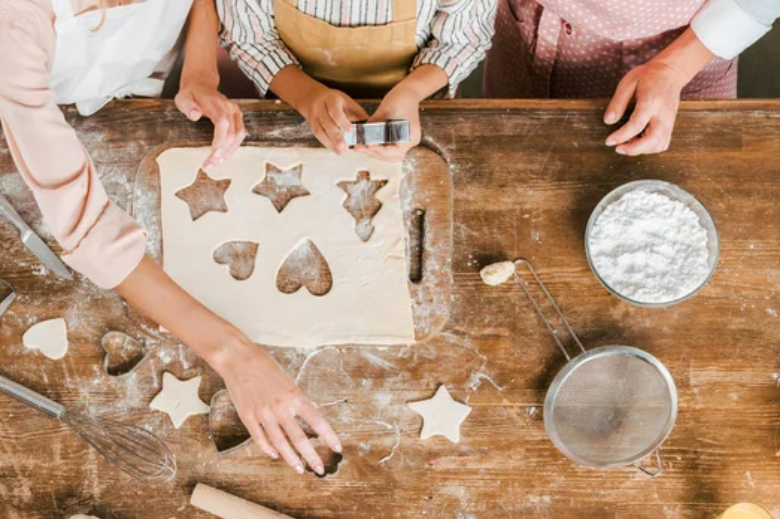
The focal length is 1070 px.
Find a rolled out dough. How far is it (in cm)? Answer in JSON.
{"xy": [278, 234], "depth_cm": 132.0}
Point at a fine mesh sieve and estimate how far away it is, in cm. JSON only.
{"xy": [604, 398], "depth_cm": 125.1}
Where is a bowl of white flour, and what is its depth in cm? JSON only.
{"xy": [652, 243], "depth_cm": 125.5}
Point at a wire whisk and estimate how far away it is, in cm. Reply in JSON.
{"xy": [105, 436], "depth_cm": 127.6}
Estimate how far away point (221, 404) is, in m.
1.281
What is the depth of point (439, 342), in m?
1.288
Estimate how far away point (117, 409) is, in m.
1.283
